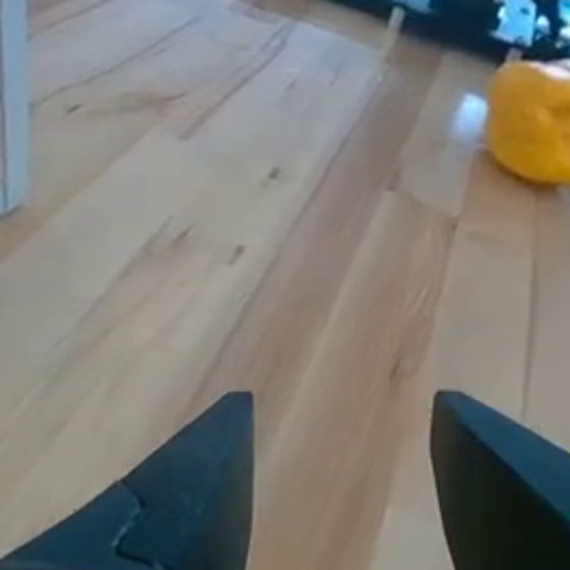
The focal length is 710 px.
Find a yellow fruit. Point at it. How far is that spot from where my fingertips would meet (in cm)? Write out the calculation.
Where the fingertips would meet: at (355, 424), depth ≈ 11.0 cm
Yellow fruit: at (558, 101), depth ≈ 41.2 cm
Forward = object depth - fingertip depth = 41.2 - 11.0 = 30.2 cm
Right of the fingertips ≈ 14.7 cm
Down from the fingertips ≈ -13.6 cm
Straight-line distance = √(forward² + right² + down²) = √(30.2² + 14.7² + (-13.6)²) = 36.2 cm
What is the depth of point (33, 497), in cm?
21.2
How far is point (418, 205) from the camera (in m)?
0.395
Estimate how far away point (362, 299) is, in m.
0.320
